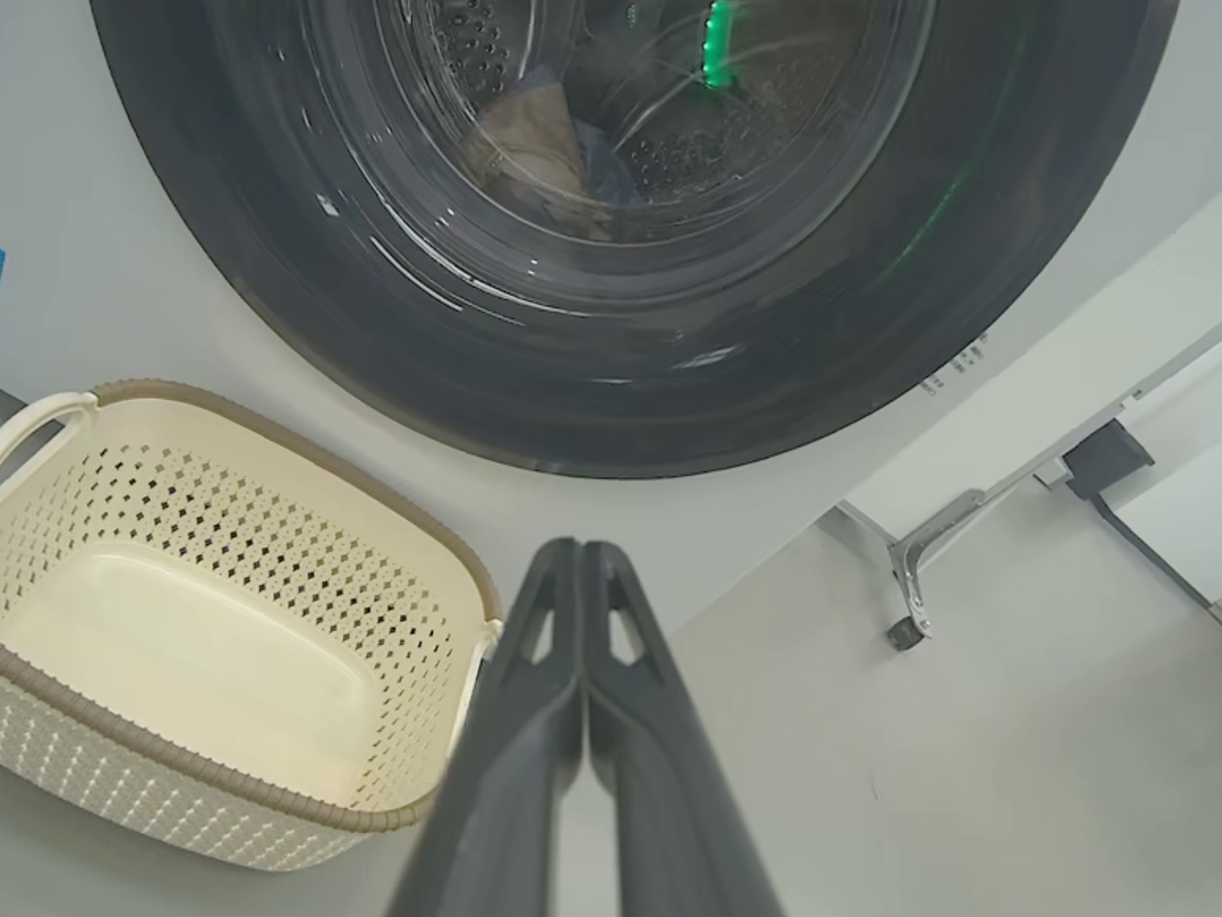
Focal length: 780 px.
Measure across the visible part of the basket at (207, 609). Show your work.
True size: about 22.5 cm
Opposite edges: (112, 819), (288, 432)
Apparent size = sqrt((288 - 112)^2 + (819 - 432)^2) = 425 px
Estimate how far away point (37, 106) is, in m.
0.398
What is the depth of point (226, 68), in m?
0.361
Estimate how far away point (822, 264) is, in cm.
37.9
